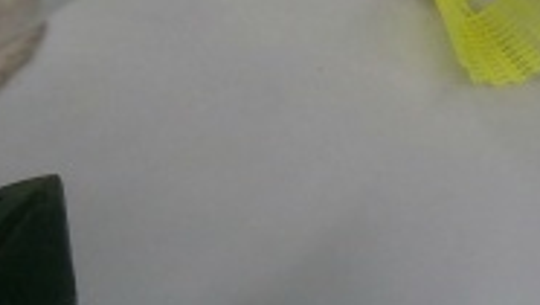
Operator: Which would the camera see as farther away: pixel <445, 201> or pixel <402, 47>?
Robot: Pixel <402, 47>.
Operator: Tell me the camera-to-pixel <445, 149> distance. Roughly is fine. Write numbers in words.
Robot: Twenty-one centimetres.
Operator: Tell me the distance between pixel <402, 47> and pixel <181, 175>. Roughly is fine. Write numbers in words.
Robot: Eleven centimetres.
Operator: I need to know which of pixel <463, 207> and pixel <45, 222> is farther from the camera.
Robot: Pixel <463, 207>.
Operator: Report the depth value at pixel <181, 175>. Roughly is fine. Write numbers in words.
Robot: Eighteen centimetres.
